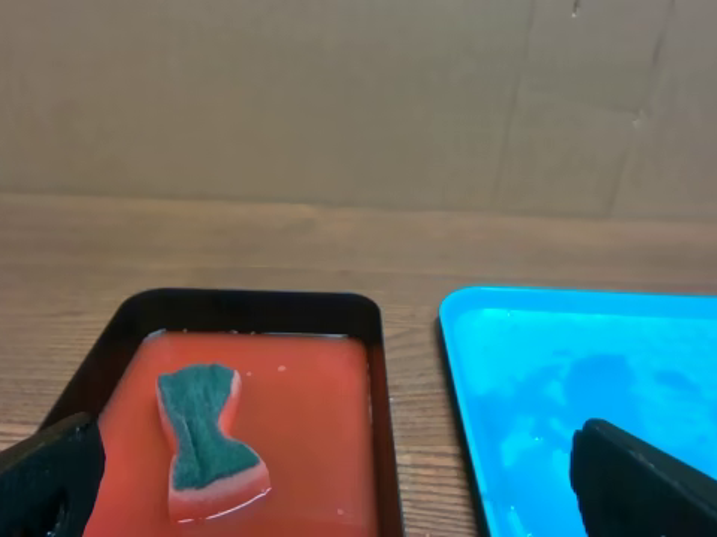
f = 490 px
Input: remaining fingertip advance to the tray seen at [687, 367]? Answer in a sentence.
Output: The axial distance from the jaws to the tray seen at [687, 367] is 219mm.
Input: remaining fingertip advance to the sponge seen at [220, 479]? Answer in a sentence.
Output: The axial distance from the jaws to the sponge seen at [220, 479] is 99mm.
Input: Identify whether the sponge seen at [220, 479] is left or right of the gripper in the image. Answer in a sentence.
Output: Compared with the jaws, the sponge seen at [220, 479] is off to the left.
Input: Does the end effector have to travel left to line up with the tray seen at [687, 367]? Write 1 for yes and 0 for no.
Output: 0
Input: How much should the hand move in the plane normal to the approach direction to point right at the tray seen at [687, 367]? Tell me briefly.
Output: Go 260mm to the right and 151mm down.
